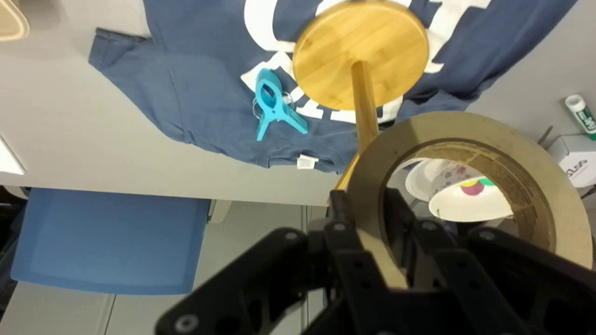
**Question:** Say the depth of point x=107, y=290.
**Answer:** 94.6 centimeters

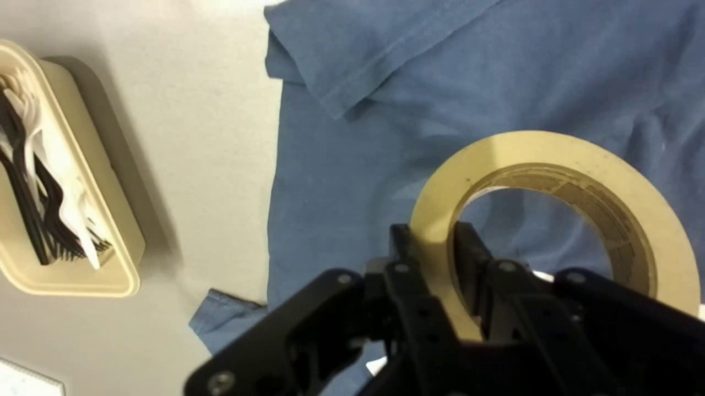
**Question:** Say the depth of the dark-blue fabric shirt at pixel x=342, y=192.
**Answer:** 33.2 centimeters

